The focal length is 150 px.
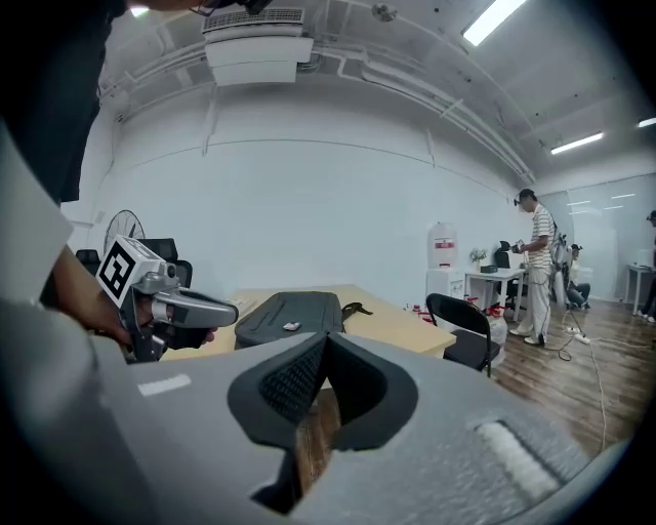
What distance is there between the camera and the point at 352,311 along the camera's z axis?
66.6 cm

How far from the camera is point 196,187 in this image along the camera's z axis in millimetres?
1084

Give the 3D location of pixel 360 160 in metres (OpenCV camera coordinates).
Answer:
(0.306, -0.935, 1.316)

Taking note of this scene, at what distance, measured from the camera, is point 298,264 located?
125.4 centimetres

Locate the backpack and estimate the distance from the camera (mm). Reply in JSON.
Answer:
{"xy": [287, 313], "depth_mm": 565}

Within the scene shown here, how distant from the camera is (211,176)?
110.6cm

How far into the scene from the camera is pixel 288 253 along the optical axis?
123.9 centimetres

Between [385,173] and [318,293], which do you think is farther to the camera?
[385,173]

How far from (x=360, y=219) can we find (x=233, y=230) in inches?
43.04

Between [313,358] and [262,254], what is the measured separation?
123.8cm

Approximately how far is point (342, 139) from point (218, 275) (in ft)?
5.537

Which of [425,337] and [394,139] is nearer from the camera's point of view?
[425,337]

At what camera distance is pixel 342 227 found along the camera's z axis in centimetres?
130.2

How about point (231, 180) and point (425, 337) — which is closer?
point (425, 337)

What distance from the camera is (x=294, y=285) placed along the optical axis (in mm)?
1254

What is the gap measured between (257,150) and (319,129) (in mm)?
621

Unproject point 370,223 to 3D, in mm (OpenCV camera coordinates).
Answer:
(380, -317, 1339)

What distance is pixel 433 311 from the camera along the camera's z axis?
84.4cm
